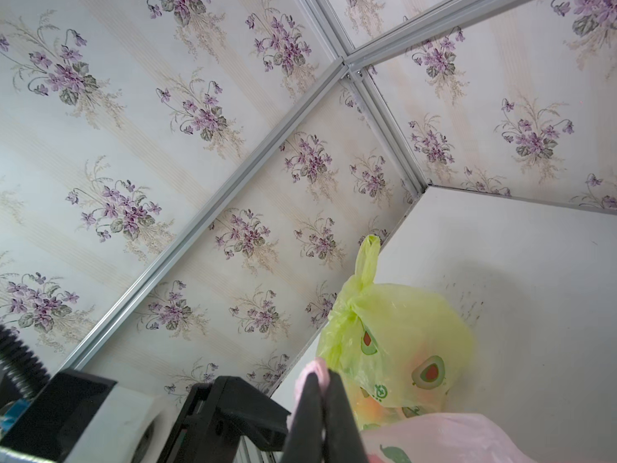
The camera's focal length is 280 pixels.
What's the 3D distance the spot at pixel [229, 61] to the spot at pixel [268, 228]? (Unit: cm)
approximately 33.3 cm
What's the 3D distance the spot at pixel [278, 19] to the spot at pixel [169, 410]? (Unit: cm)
approximately 65.8 cm
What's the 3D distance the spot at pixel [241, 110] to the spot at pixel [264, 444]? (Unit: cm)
approximately 55.0 cm
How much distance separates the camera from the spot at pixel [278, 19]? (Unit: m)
approximately 0.576 m
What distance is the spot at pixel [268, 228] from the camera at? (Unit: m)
approximately 0.675 m
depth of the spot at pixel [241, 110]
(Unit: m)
approximately 0.589 m
